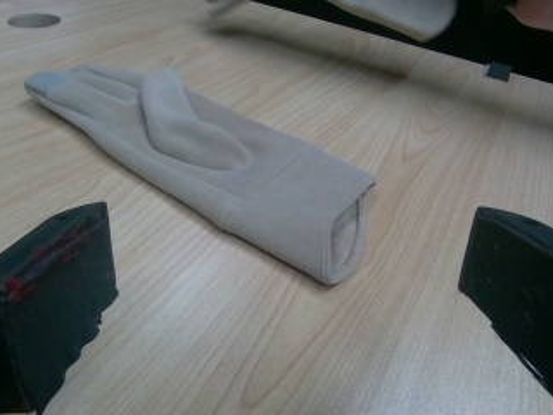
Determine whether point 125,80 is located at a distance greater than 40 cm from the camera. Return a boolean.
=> False
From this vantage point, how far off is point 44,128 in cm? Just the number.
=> 22.9
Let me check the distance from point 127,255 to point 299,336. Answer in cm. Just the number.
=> 8.3
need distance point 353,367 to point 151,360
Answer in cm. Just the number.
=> 7.4
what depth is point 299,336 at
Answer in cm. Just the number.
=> 14.7
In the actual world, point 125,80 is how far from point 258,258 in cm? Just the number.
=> 17.2
